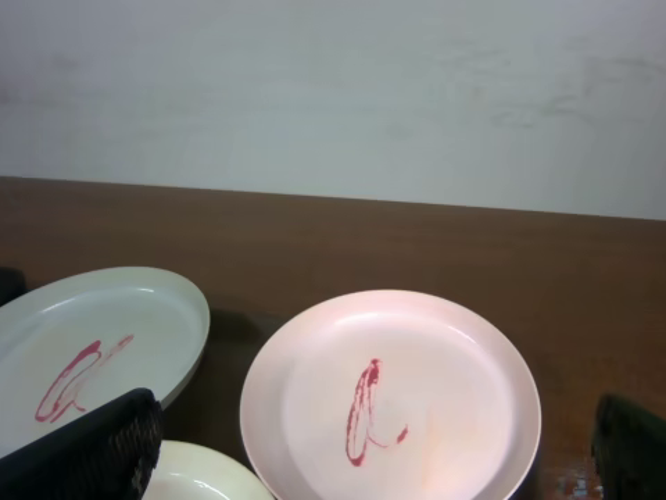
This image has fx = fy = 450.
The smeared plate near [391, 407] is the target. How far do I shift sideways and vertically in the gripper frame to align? The sideways and vertical offset from the gripper's axis to the smeared plate near [391, 407] is 12 mm to the right and 160 mm down.
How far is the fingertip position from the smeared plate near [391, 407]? Distance from the claw tips to the smeared plate near [391, 407] is estimated at 232 mm.
